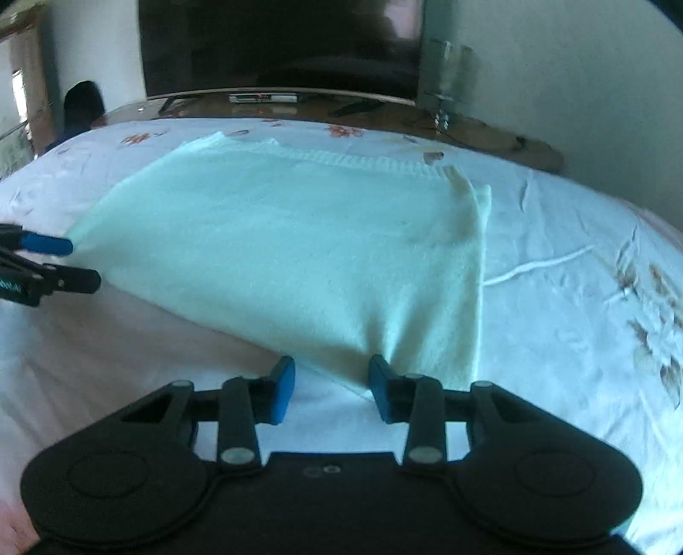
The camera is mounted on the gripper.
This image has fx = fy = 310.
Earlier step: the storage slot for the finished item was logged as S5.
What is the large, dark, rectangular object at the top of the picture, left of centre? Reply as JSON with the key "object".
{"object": "TV"}
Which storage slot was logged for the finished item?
Slot S5
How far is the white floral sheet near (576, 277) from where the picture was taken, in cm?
23.2
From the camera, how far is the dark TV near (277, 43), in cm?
79.0
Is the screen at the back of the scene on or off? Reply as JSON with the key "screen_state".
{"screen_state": "off"}
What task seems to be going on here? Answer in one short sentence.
Robot grippers seem to be folding or straightening a pale mint-green piece of fabric on a bed.
